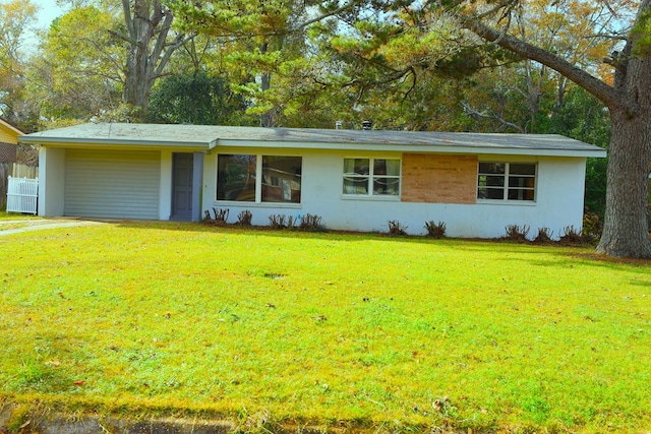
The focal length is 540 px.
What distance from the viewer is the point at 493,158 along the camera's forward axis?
1648cm

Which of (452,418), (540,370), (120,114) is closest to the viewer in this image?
(452,418)

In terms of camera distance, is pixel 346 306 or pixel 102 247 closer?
pixel 346 306

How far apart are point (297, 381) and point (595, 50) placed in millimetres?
28021

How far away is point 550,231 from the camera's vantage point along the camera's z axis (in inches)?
645

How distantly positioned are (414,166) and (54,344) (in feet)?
43.2

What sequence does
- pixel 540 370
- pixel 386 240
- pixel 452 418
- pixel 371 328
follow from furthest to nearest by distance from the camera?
pixel 386 240
pixel 371 328
pixel 540 370
pixel 452 418

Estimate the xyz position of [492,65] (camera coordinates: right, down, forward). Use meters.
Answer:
(4.73, -4.28, 15.30)

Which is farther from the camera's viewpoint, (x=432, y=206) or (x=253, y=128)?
(x=253, y=128)

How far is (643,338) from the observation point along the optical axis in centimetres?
547

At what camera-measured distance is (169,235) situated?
12469mm

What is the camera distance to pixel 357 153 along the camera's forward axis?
16.6 metres

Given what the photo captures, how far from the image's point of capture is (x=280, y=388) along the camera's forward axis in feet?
13.2

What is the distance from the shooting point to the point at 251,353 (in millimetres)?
4633

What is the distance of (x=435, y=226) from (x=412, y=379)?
12.4 meters

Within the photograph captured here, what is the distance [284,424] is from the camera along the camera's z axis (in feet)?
11.9

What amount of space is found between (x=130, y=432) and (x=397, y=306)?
11.2 feet

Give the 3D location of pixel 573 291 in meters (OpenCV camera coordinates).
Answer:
(3.57, 1.07, 7.82)

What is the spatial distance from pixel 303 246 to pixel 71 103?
983 inches

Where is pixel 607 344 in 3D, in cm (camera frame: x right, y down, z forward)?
(274, 124, 527)

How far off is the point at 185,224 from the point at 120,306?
10.2 metres

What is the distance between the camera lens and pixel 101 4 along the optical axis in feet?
105

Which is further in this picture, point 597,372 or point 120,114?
point 120,114
